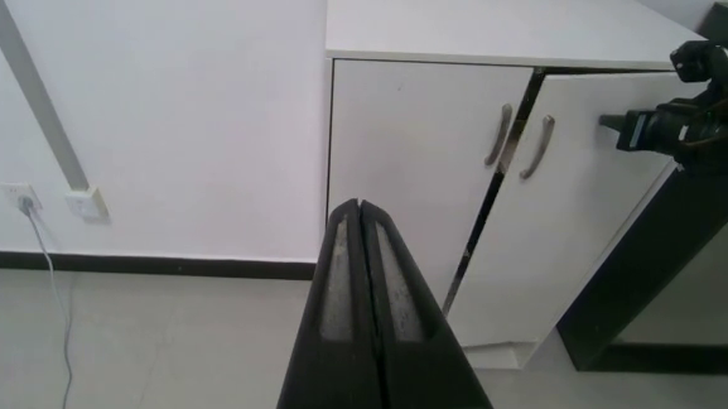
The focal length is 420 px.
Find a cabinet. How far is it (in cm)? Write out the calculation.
Pixel: (428, 152)
Opposite edges: (329, 183), (659, 183)
Size in pixels = 659 − 329 = 330 px
Actual size ≈ 46.7 cm
Distance = focal length × actual size ÷ size in pixels = 420 × 46.7 ÷ 330 = 59.4 cm
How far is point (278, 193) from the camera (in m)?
0.95
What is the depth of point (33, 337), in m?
1.00
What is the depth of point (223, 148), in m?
0.86
